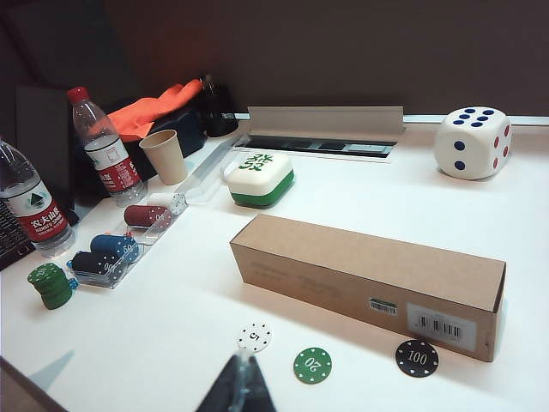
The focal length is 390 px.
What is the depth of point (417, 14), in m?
0.637
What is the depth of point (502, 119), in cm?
54.3
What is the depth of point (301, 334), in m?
0.425
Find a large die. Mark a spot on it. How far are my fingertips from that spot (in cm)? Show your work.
Where the fingertips would meet: at (242, 356), depth ≈ 9.6 cm
Large die: at (473, 136), depth ≈ 53.7 cm
Forward = object depth − fingertip depth = 53.7 − 9.6 = 44.1 cm
Right of the fingertips ≈ 27.5 cm
Down from the fingertips ≈ -13.0 cm
Straight-line distance = √(forward² + right² + down²) = √(44.1² + 27.5² + (-13.0)²) = 53.6 cm
